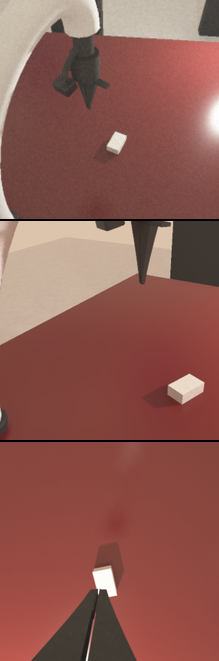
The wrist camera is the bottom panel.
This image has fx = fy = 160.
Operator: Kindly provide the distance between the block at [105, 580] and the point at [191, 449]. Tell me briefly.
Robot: Going straight from the block at [105, 580] to the point at [191, 449] covers 32.6 cm.
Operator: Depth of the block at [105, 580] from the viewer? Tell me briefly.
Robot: Along the camera's viewing axis, the block at [105, 580] is 35.8 cm out.
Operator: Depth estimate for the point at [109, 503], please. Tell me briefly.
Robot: The point at [109, 503] appears at a camera distance of 34.5 cm.
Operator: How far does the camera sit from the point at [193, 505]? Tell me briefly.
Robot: The camera is separated from the point at [193, 505] by 33.7 cm.
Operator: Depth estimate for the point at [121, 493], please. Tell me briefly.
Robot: The point at [121, 493] sits 33.8 cm from the camera.
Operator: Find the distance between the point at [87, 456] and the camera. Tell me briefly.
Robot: In camera coordinates, the point at [87, 456] has a depth of 32.6 cm.
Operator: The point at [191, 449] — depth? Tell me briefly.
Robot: The distance between the lens and the point at [191, 449] is 31.4 cm.
